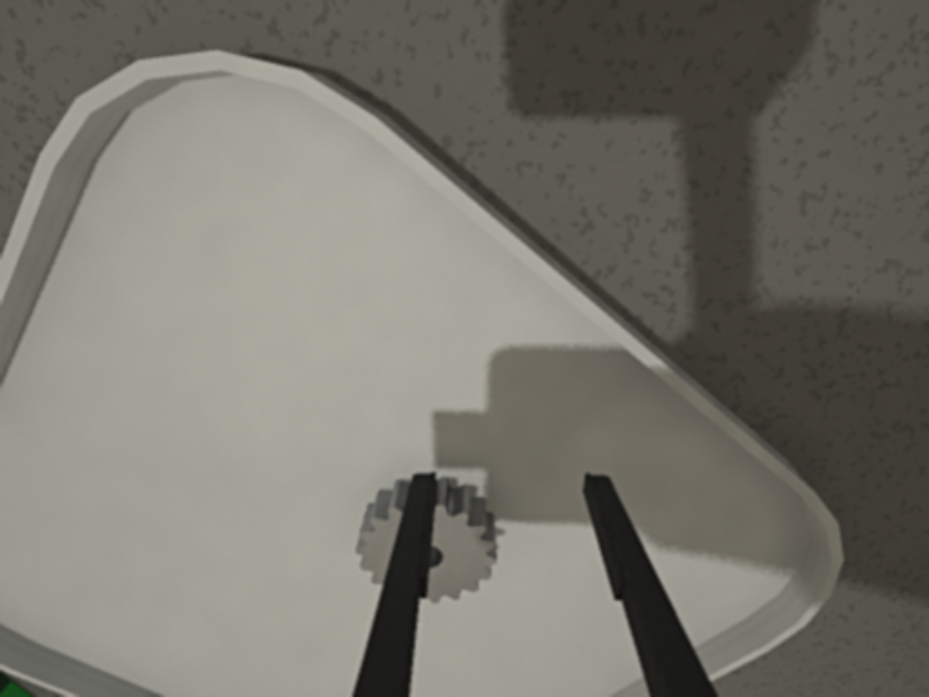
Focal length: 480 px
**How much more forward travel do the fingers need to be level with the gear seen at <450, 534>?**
6 mm

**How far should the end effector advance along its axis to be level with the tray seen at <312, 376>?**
20 mm

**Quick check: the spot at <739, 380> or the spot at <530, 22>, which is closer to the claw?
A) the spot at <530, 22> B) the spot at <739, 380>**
B)

